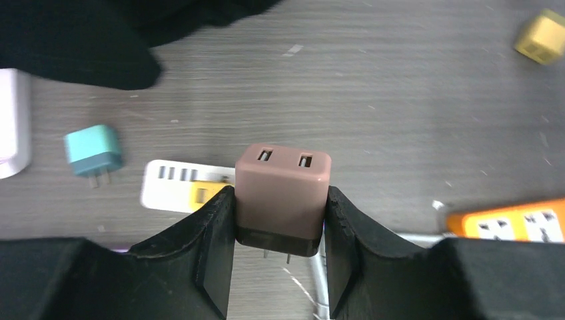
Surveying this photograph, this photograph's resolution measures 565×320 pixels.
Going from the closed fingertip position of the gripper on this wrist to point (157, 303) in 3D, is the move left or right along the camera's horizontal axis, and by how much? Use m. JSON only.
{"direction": "left", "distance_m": 0.024}

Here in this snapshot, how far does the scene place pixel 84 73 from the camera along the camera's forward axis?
0.508ft

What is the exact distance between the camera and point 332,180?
1.043 ft

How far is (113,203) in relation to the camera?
30.7 centimetres

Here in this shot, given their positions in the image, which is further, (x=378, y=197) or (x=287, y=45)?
(x=287, y=45)

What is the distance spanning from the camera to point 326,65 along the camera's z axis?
33.9 cm

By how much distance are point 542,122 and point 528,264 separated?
1.363ft

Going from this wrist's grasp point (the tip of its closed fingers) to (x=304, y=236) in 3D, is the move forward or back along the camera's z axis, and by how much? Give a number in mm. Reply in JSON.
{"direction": "back", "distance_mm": 26}

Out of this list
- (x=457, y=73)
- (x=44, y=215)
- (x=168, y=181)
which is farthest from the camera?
(x=457, y=73)

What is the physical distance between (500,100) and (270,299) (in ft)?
1.147

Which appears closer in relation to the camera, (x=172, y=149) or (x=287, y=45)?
(x=172, y=149)

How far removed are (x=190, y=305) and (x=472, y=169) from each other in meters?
0.347

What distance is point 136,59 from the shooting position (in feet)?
0.541

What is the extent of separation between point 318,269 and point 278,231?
0.201m

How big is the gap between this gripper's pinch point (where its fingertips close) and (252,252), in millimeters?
175

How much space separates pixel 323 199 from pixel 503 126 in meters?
0.330

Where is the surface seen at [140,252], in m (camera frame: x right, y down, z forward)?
(-0.034, 0.022, 0.069)

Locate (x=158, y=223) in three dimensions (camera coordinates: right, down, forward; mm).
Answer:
(-132, 66, 305)

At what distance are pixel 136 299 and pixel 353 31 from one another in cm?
36.3

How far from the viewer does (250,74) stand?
33.4 cm

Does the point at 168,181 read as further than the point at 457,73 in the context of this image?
No

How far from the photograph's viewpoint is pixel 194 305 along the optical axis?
7.9 cm

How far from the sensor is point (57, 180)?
0.308 m

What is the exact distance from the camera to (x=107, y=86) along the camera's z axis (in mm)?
169

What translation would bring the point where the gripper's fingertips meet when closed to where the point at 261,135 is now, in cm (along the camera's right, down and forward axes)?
(-2.1, -4.7, 17.4)

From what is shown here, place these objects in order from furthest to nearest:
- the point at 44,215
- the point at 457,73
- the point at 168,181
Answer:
1. the point at 457,73
2. the point at 44,215
3. the point at 168,181

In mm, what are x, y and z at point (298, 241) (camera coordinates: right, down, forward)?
(7, 34, 125)
